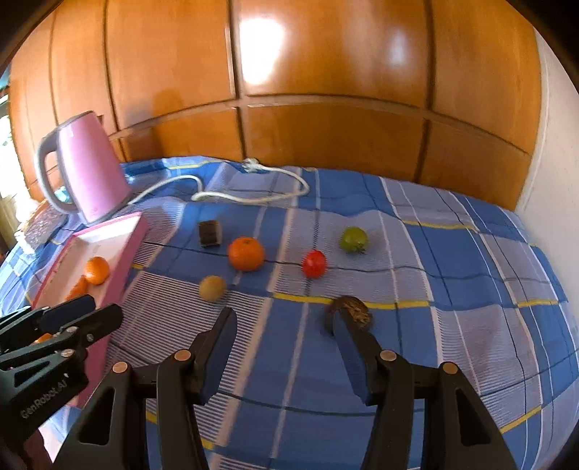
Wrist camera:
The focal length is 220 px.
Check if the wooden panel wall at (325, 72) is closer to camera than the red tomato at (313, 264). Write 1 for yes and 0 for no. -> 0
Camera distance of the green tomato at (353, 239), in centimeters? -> 24 centimeters
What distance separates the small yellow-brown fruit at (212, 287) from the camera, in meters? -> 0.20 meters
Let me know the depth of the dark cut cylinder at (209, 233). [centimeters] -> 26 centimeters
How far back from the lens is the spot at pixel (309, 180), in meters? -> 0.39 meters
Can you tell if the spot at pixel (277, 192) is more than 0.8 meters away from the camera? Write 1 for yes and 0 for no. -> 0
